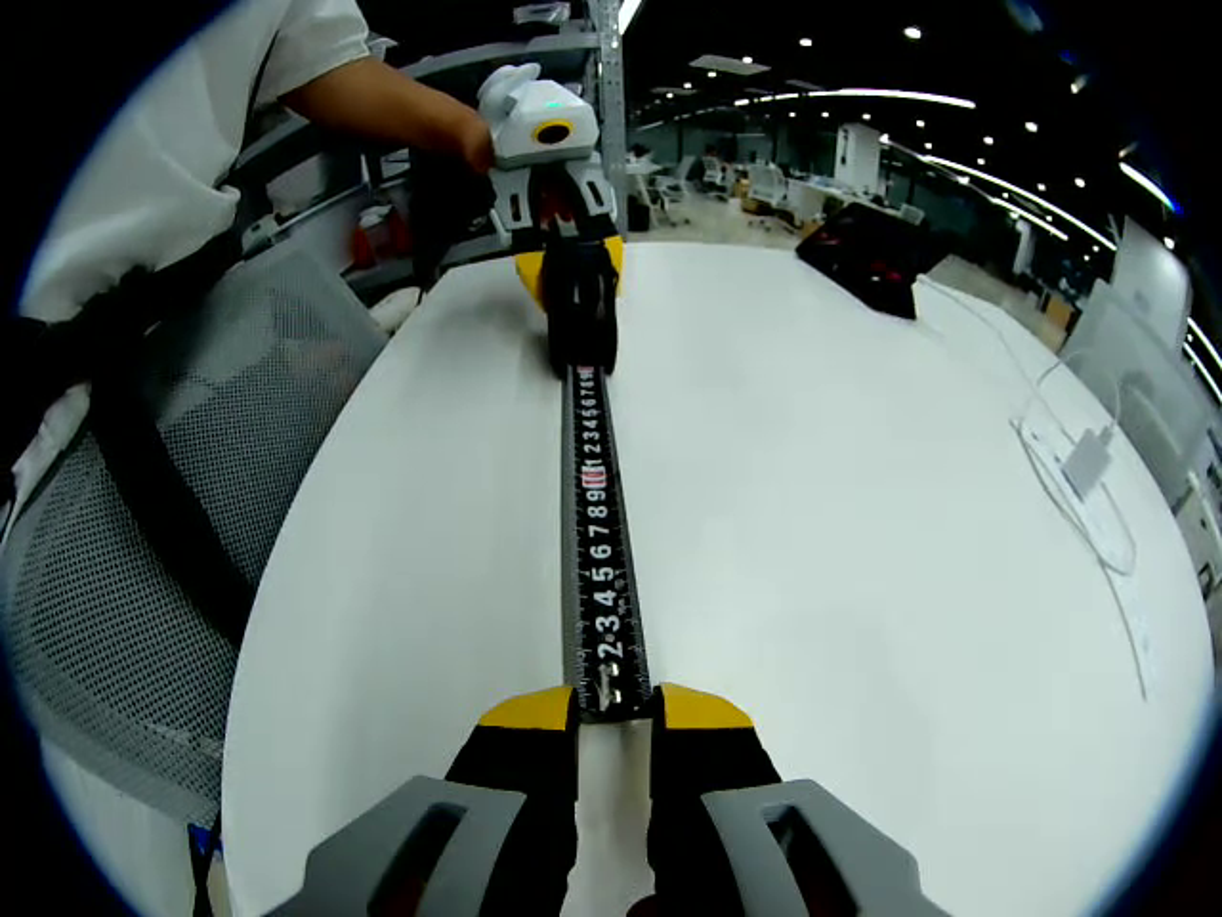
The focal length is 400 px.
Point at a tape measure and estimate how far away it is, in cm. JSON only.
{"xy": [604, 648], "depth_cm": 12.7}
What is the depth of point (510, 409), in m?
0.235
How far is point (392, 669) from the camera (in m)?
0.133
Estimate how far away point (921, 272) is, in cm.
31.8
